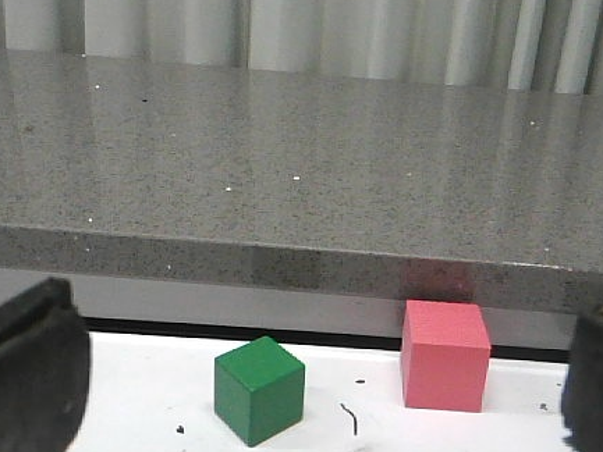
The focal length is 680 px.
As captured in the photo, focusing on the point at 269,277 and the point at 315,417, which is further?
the point at 269,277

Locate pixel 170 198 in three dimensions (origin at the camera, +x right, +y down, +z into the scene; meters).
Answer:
(-0.121, -0.026, 0.641)

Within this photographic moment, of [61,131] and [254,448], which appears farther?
[61,131]

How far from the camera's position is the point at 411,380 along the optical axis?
0.523 metres

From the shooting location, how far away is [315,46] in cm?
115.0

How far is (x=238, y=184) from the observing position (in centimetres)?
68.0

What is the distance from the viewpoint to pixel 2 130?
788 millimetres

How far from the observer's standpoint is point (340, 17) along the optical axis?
44.18 inches

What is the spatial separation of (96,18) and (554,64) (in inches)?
30.11

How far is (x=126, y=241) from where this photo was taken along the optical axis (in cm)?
57.4

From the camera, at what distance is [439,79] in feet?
3.746

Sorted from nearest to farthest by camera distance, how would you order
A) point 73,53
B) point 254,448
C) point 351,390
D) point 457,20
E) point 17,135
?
1. point 254,448
2. point 351,390
3. point 17,135
4. point 457,20
5. point 73,53

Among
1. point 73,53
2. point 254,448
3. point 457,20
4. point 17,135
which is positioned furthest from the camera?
point 73,53

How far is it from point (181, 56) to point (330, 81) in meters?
0.263

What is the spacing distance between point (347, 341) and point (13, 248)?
0.291 m

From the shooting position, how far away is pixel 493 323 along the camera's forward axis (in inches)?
22.92

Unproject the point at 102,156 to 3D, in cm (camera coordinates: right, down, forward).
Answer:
(-20.7, -7.3, 72.7)

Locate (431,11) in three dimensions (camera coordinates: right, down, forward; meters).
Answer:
(0.214, -0.354, 1.102)

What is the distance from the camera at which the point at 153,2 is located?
1129mm

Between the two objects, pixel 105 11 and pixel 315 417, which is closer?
pixel 315 417

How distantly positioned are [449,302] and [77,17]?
0.881 meters

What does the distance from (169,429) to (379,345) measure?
0.193 m

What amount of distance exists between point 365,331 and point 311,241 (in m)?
0.096
